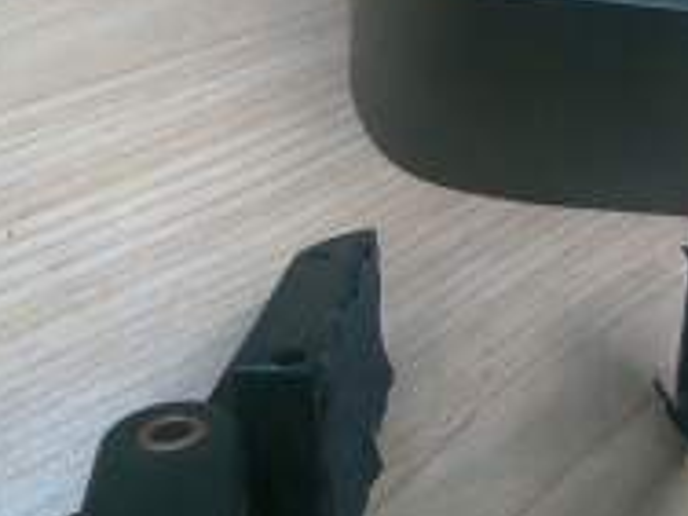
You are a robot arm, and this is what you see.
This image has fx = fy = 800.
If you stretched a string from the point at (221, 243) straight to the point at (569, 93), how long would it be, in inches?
I'd say 2.2 in.
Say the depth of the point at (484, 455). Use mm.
Roughly 103 mm from the viewpoint.
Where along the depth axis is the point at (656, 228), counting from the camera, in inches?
Roughly 4.7 in.
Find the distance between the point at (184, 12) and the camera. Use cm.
Its depth is about 14.9 cm.
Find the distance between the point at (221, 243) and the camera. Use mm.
Estimated at 123 mm.
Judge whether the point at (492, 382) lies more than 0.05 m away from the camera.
Yep.
